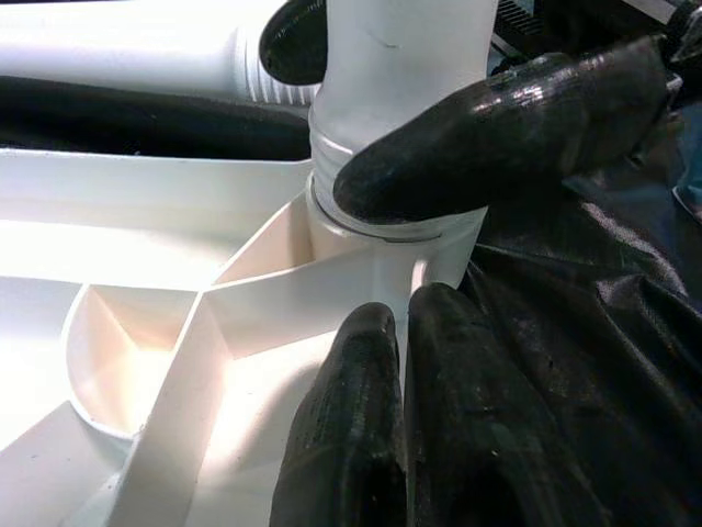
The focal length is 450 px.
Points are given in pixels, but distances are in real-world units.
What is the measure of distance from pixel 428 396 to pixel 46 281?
0.453 feet

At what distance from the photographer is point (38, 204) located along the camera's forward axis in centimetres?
20.2

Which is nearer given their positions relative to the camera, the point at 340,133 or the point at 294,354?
the point at 340,133

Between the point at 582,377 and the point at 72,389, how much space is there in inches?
6.65

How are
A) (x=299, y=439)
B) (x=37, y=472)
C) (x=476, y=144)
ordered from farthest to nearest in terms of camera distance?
(x=37, y=472) → (x=476, y=144) → (x=299, y=439)

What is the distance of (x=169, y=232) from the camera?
215 mm

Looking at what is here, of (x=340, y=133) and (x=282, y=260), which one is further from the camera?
(x=282, y=260)

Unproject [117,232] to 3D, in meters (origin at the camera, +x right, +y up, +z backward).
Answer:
(-0.117, 0.014, -0.220)

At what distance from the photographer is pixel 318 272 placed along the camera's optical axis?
13.9 centimetres

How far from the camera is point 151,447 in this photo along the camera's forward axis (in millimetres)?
114

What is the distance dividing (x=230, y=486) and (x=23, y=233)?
16.1 cm

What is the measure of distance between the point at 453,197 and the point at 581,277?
0.369 ft

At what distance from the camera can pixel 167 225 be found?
0.21m

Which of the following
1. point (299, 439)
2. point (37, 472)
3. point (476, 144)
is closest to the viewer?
point (299, 439)

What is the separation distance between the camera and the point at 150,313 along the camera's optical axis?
14.4 cm

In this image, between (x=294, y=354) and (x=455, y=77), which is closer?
(x=455, y=77)

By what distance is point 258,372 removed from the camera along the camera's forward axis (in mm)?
157

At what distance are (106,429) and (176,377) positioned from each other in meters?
0.03

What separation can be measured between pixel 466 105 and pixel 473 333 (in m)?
0.04

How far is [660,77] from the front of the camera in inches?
3.14

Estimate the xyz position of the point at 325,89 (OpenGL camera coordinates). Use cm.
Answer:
(-0.7, 4.1, -10.8)

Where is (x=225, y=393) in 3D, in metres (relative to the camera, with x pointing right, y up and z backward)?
(-0.044, -0.046, -0.153)

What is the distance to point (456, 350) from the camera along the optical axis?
2.71 inches
